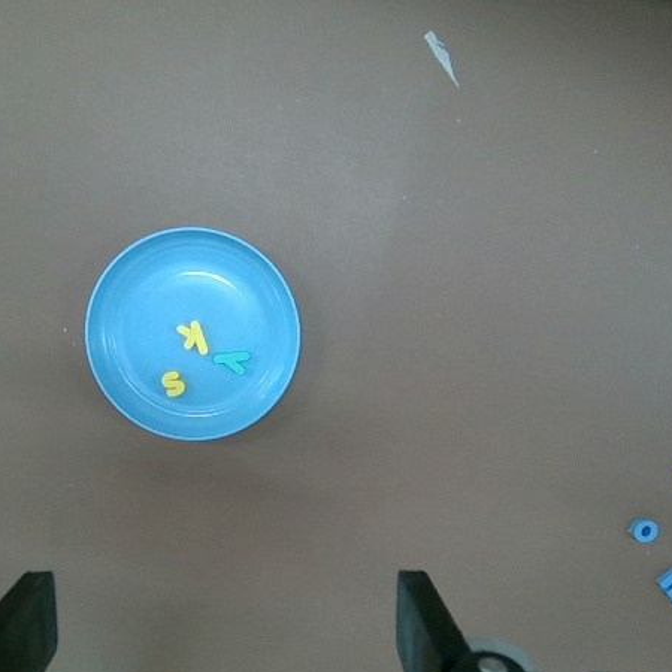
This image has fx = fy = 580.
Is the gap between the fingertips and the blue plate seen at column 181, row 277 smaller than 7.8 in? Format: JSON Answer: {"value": false}
